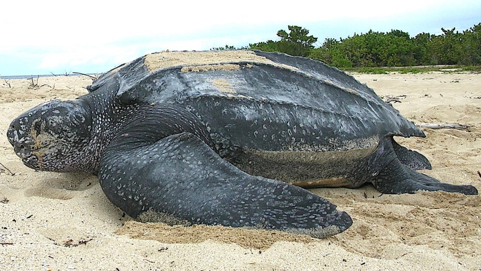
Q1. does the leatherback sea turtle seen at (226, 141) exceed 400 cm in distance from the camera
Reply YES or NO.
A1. NO.

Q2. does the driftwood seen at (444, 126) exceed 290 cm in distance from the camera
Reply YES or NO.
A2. YES.

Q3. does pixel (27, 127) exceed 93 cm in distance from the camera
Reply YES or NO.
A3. YES.

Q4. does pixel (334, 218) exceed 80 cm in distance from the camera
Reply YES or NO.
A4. YES.

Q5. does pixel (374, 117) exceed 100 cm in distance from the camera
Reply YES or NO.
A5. YES.

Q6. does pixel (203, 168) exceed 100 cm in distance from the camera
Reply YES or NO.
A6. YES.

